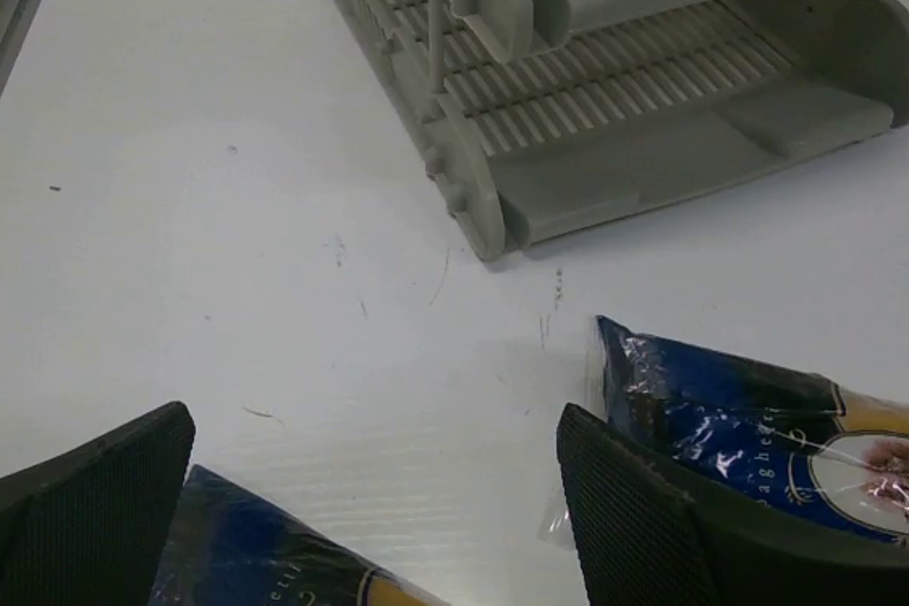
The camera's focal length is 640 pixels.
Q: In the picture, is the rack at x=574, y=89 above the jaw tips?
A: Yes.
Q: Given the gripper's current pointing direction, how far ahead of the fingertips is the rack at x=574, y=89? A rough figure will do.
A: 27 cm.
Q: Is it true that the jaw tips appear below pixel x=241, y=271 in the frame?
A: Yes.
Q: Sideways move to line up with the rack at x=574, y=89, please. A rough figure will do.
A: Right: 11 cm.
